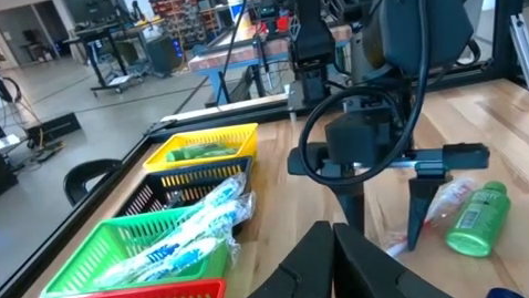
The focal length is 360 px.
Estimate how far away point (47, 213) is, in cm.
260.1
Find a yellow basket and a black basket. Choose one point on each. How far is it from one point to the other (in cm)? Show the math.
Yellow basket: pixel (246, 145), depth ≈ 52.3 cm
Black basket: pixel (169, 189), depth ≈ 50.1 cm
Gap in the image plane ≈ 12.2 cm
Depth gap = 52.3 − 50.1 = 2.2 cm
Distance = √(gap in the image plane² + depth gap²) = √(12.2² + 2.2²) = 12.4 cm
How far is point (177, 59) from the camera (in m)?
5.102
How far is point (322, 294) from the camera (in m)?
0.064
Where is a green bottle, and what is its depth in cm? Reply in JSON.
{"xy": [472, 235], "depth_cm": 31.2}
